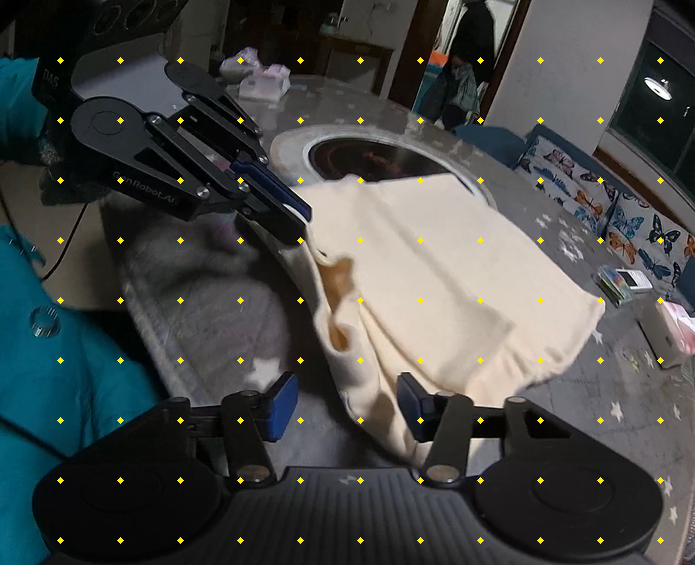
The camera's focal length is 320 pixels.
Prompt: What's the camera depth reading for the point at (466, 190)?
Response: 0.405 metres

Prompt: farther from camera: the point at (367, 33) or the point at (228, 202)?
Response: The point at (367, 33)

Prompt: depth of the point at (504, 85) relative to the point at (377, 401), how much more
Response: 1.492 metres

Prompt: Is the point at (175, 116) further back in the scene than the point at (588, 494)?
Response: Yes

